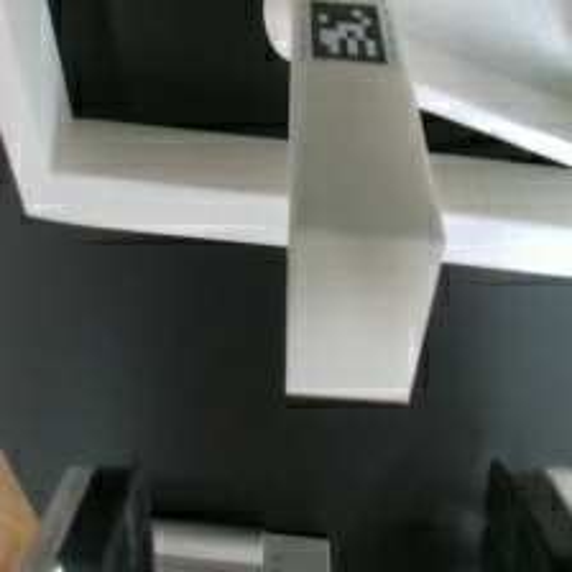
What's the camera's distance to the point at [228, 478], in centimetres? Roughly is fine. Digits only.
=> 40
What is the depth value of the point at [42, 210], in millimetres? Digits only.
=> 225
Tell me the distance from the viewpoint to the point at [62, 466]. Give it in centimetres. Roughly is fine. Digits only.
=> 40
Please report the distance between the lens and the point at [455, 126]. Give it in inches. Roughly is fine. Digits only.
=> 9
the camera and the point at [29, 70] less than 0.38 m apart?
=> yes
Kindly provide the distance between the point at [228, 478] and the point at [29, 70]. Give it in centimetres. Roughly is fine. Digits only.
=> 27
